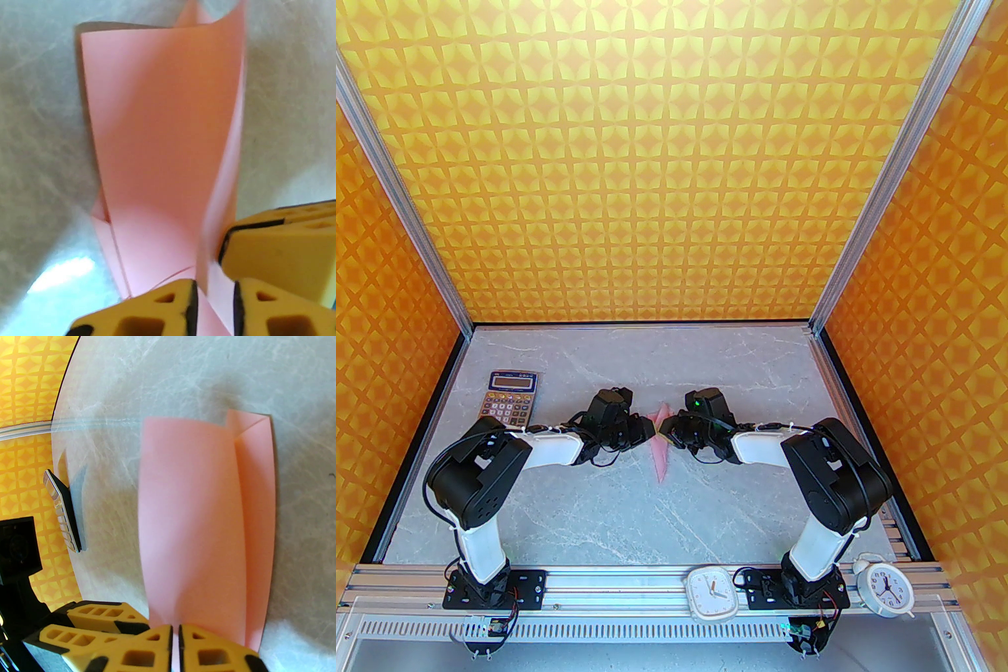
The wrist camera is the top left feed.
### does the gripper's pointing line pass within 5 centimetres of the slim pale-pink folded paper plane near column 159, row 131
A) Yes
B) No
A

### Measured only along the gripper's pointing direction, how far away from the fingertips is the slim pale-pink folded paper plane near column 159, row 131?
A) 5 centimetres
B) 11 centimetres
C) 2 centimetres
A

